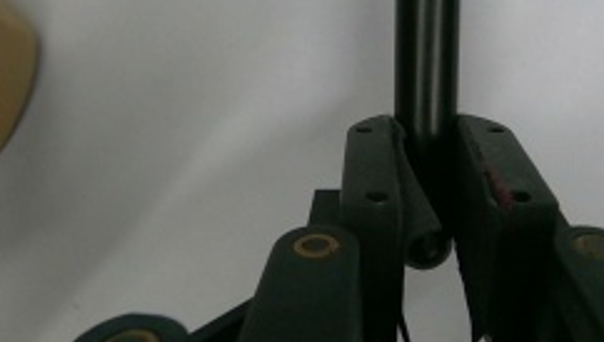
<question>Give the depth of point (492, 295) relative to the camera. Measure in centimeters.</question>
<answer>7.2</answer>
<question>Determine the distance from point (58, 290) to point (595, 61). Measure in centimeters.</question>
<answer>13.0</answer>
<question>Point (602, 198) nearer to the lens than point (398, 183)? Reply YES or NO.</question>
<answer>NO.</answer>
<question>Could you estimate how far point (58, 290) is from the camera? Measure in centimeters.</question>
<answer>13.1</answer>
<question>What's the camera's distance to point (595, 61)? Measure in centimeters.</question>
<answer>11.2</answer>
